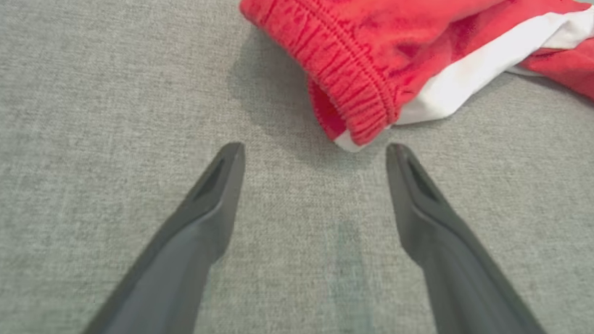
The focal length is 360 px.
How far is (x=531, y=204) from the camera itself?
0.158 m

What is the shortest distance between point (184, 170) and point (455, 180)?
111 mm

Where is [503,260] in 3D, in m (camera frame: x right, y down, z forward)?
(0.081, 0.037, 0.139)

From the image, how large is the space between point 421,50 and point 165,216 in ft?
0.362

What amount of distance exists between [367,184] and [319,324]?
54mm

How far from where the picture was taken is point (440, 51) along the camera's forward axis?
150 mm

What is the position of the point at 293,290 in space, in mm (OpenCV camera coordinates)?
(-1, 38, 112)

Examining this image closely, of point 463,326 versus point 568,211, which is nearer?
point 463,326

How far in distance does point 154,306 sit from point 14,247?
0.062m

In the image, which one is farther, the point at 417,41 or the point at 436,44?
the point at 436,44

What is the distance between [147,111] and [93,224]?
0.146 ft

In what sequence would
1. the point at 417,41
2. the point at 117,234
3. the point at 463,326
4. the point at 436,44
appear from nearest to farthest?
the point at 463,326, the point at 117,234, the point at 417,41, the point at 436,44

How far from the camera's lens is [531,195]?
0.527 ft

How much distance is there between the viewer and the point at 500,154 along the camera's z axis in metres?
0.169

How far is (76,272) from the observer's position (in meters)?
0.098

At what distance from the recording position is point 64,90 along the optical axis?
0.123 metres

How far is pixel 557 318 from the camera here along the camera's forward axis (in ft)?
0.440

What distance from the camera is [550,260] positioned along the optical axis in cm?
14.6

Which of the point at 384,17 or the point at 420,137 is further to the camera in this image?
the point at 420,137

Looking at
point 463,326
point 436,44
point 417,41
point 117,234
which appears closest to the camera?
point 463,326

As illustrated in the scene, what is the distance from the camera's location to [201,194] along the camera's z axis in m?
0.085

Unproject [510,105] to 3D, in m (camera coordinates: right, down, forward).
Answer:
(0.121, -0.035, 0.194)
